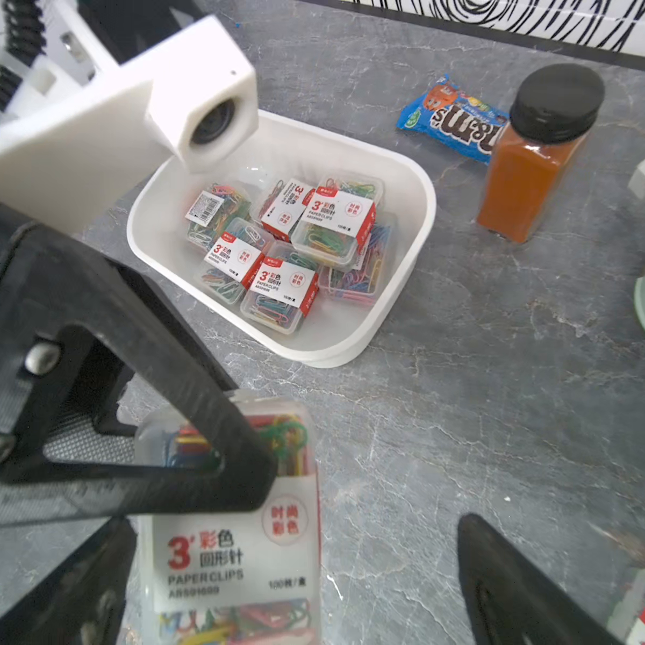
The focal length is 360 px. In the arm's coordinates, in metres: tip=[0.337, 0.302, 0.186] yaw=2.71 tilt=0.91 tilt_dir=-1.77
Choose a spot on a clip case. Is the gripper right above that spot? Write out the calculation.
Clip case: pixel (238, 559)
Spot straight below the gripper: (305, 524)
Error right in the image ≈ -0.018 m
Error up in the image ≈ -0.008 m
Image right, in the arm's axes = (cos(yaw), sin(yaw)) = (cos(2.71), sin(2.71)) = (-0.908, 0.418)
Image up, in the arm's axes = (-sin(yaw), cos(yaw)) = (-0.418, -0.908)
Move = error right * image right + error up * image up = -0.018 * (-0.908, 0.418) + (-0.008) * (-0.418, -0.908) = (0.020, 0.000) m
Goal = tip + move = (0.337, 0.302) + (0.020, 0.000) = (0.357, 0.302) m
Length of the move = sqrt(0.020^2 + 0.000^2) = 0.02000 m
Lined up (within 0.02 m)? 0.02000 >= 0.02, so no
